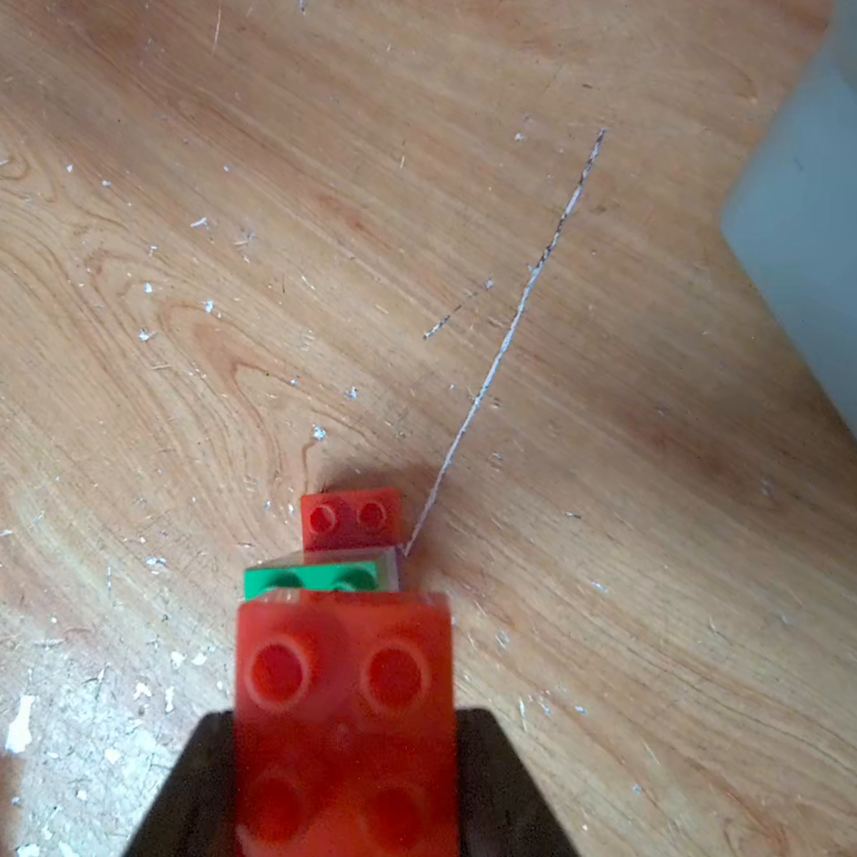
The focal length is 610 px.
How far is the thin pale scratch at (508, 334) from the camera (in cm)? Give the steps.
Real size ≈ 16.2 cm
Opposite edges: (405, 555), (605, 128)
Size in the image = √((605 - 405)² + (555 - 128)²) = 472 px
Depth = focal length · real size / size in the image = 610 · 16.2 / 472 = 20.9 cm
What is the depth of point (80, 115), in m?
0.26
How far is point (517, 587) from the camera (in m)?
0.21
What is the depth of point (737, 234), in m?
0.19
